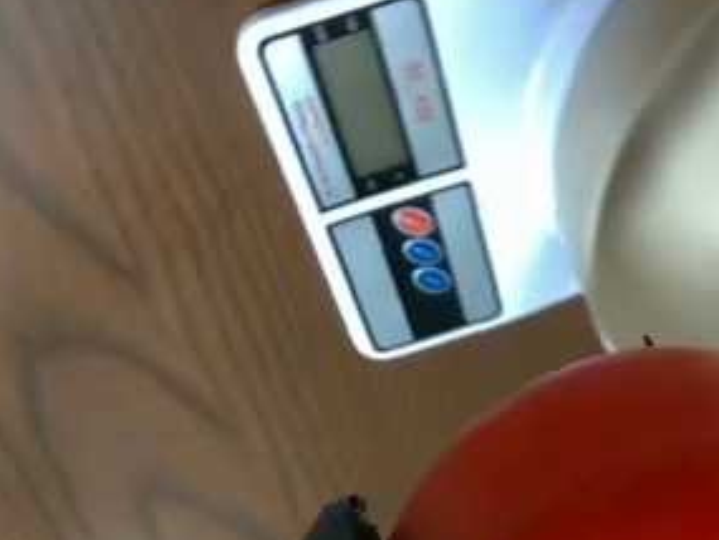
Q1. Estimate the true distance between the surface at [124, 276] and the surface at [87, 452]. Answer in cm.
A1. 9.0cm

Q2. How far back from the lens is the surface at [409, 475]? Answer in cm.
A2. 41.1cm

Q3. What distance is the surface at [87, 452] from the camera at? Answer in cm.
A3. 35.5cm

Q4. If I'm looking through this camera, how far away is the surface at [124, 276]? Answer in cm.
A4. 31.3cm

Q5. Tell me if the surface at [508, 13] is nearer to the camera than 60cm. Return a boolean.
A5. true

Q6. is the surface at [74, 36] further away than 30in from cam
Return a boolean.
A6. false

